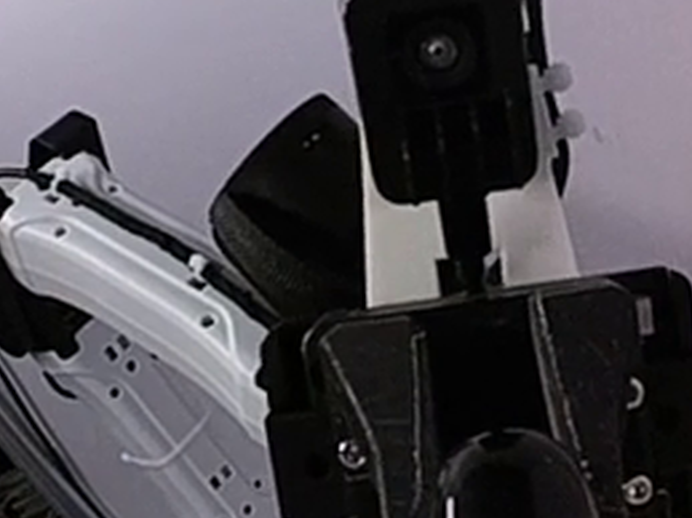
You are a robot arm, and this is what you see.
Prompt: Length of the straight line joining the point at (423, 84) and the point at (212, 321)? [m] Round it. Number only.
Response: 0.22

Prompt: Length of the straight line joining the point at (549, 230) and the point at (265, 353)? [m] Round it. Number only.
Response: 0.07

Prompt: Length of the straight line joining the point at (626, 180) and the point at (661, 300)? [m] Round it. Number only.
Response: 0.54

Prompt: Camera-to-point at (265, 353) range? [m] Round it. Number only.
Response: 0.21

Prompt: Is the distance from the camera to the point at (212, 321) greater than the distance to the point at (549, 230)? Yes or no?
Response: yes

